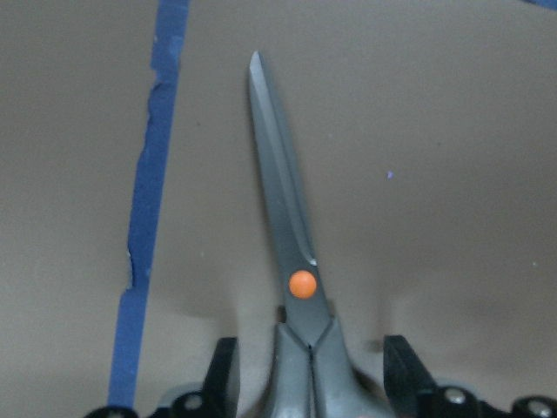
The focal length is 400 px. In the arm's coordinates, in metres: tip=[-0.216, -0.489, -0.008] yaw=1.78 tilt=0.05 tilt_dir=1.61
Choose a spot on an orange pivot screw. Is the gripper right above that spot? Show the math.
Orange pivot screw: pixel (302, 285)
Where the gripper would land: (310, 356)
Offset right in the image ≈ -0.003 m
Offset up in the image ≈ 0.032 m
Image right, in the arm's axes = (cos(yaw), sin(yaw)) = (cos(1.78), sin(1.78)) = (-0.208, 0.978)
Image up, in the arm's axes = (-sin(yaw), cos(yaw)) = (-0.978, -0.208)
Move = offset right · image right + offset up · image up = -0.003 · (-0.208, 0.978) + 0.032 · (-0.978, -0.208) = (-0.031, -0.010) m
New position = tip + move = (-0.216, -0.489) + (-0.031, -0.010) = (-0.247, -0.499) m
Distance to move = √((-0.031)² + (-0.010)²) = 0.033 m
Lined up (within 0.02 m)? 0.033 ≥ 0.02, so no
